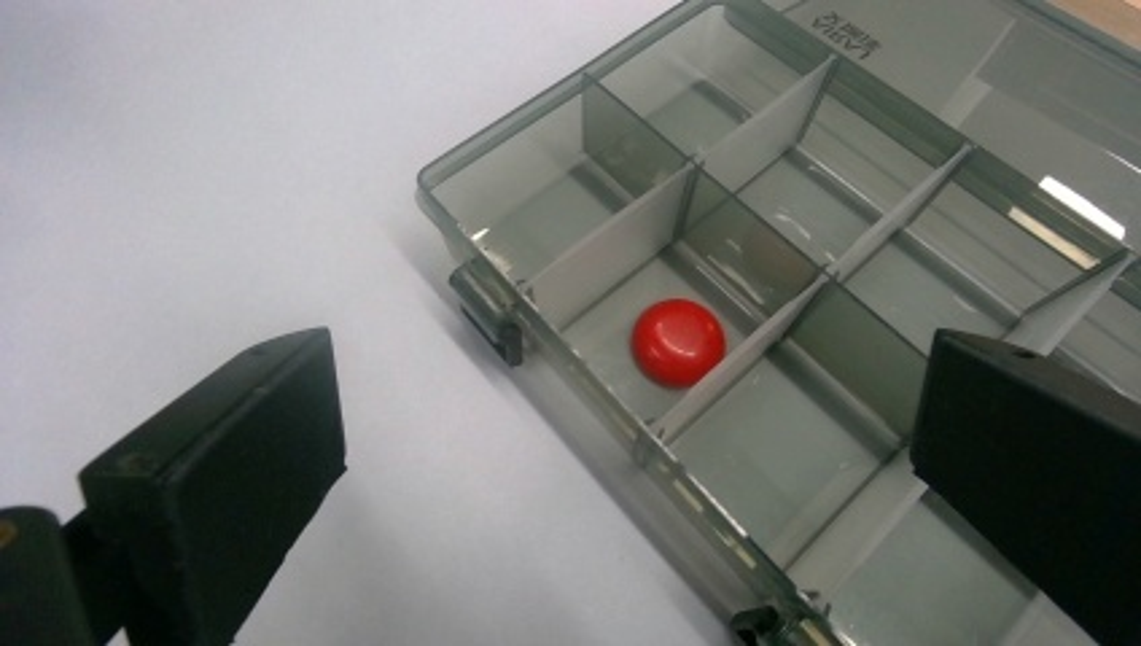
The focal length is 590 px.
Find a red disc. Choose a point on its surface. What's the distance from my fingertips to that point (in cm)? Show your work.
Where the fingertips would meet: pixel (615, 356), depth ≈ 11.2 cm
Red disc: pixel (679, 335), depth ≈ 17.8 cm
Forward = object depth − fingertip depth = 17.8 − 11.2 = 6.6 cm
Right of the fingertips ≈ 2.5 cm
Down from the fingertips ≈ -0.3 cm
Total distance = √(forward² + right² + down²) = √(6.6² + 2.5² + (-0.3)²) = 7.1 cm
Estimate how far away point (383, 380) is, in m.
0.18
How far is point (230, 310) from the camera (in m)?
0.20
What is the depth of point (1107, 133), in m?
0.22
